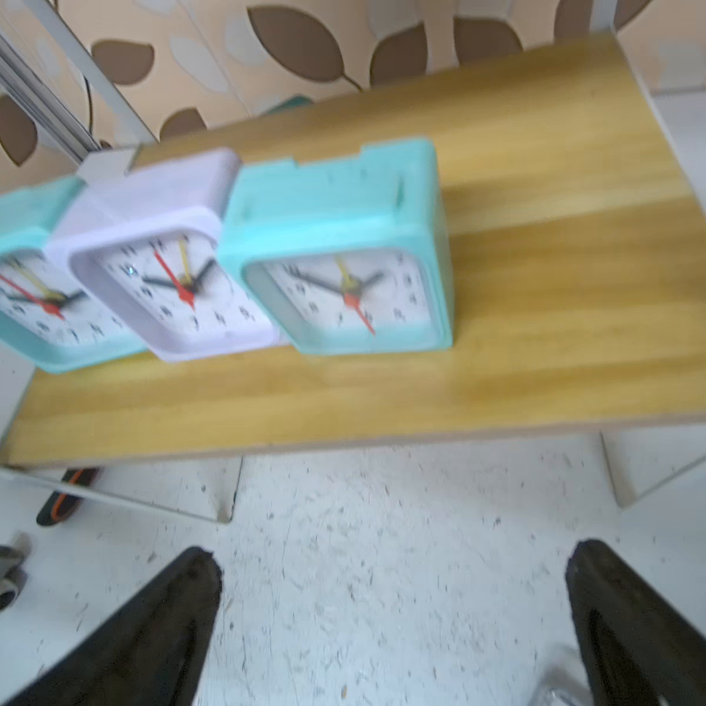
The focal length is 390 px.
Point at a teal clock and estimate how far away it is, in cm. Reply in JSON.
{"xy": [335, 251], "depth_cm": 10.4}
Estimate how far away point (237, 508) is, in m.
0.304
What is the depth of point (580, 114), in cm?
18.5
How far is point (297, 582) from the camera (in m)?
0.270
